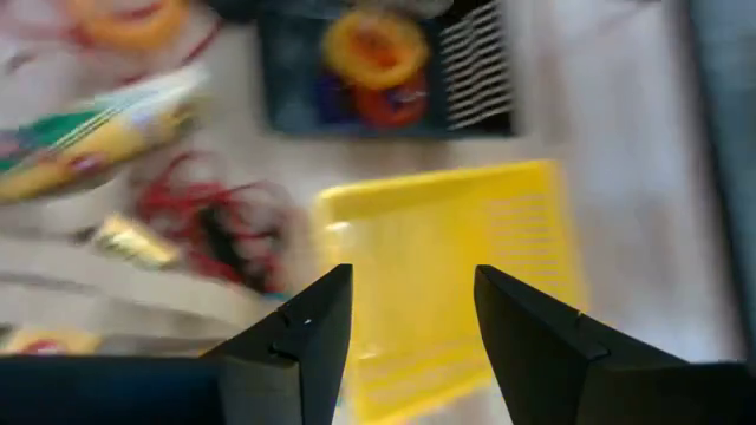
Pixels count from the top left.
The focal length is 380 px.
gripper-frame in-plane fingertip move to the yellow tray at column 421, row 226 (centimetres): 1.7 to the right / 4.0 down
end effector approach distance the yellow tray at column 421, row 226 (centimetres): 13.7
